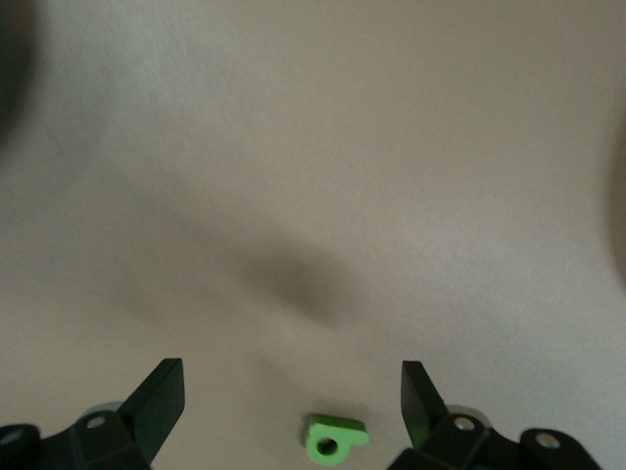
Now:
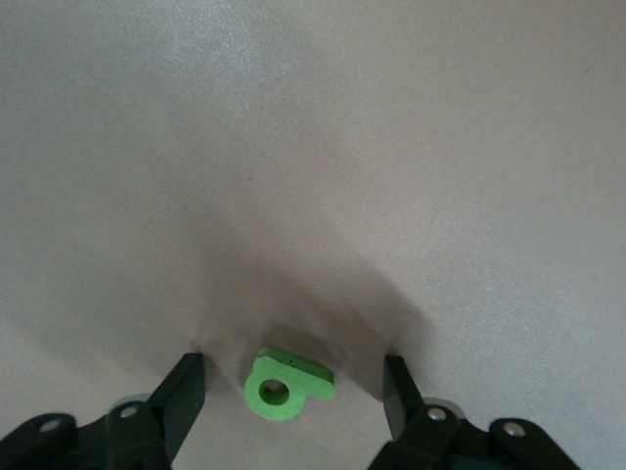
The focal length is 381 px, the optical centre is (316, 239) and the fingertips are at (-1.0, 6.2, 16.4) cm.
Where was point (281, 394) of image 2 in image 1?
[332, 446]
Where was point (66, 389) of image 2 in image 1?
out of view
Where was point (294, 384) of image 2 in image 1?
[340, 438]
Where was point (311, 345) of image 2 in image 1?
[346, 407]
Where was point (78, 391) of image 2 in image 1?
out of view
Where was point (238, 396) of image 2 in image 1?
[301, 453]
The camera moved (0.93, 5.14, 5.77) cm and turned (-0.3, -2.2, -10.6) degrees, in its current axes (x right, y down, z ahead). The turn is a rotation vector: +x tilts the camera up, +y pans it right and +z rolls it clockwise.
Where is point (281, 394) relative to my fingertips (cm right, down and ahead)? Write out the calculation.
In image 1: (332, 446)
Lens distortion: small
With the camera's turn undone = (332, 446) rotated by (0.3, 2.2, 10.6) degrees = (308, 444)
Disparity in y = 444 - 394 = 50 px
Pixels from centre = 444 - 239 = 205 px
Depth = (focal length * move down - pixels from centre * move ahead) / disparity = (381 * 5.14 - 205 * 5.77) / 50 = (1958.34 - 1182.85) / 50 = 775.49 / 50 = 15.5 cm
Right of the camera = (x - centre x) * depth / focal length = (281 - 316) * 15.5 / 381 = -1.4 cm
Down from the camera = (y - centre y) * depth / focal length = (394 - 239) * 15.5 / 381 = 6.3 cm
From the fingertips = (right, down, depth) - fingertips = (-1.4, 6.3, 15.5) - (-1.0, 6.2, 16.4) = (-0.4, 0.1, -0.9) cm
Would the fingertips close on that exact spot? yes
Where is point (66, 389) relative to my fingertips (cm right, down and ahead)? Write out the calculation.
In image 1: out of view, so can't triangulate
Depth by eye: about 15.4 cm
Right of the camera: about -10.3 cm
Down from the camera: about 6.1 cm
From the fingertips = (right, down, depth) - fingertips = (-10.3, 6.1, 15.4) - (-1.0, 6.2, 16.4) = (-9.3, -0.1, -1.0) cm
Would the fingertips close on that exact spot? no
